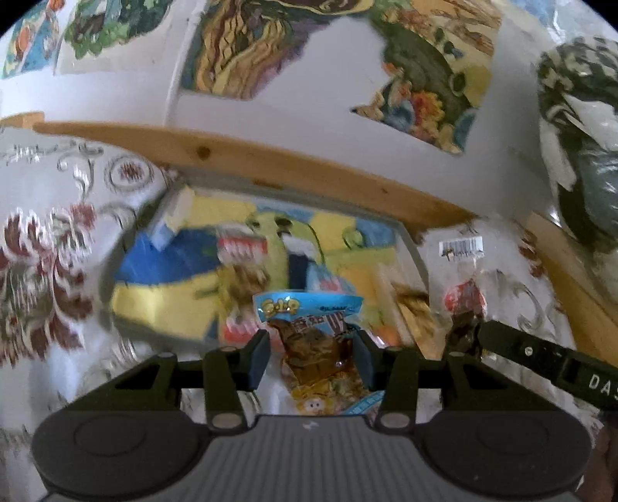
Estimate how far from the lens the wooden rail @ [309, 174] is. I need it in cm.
41.4cm

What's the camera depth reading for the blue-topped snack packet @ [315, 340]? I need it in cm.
15.0cm

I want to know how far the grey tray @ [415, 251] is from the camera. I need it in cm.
40.6cm

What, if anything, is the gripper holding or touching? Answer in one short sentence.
The gripper has a colourful snack packet between its fingers.

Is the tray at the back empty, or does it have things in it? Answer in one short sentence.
The tray has several things in it.

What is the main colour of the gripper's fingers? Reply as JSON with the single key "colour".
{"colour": "black"}

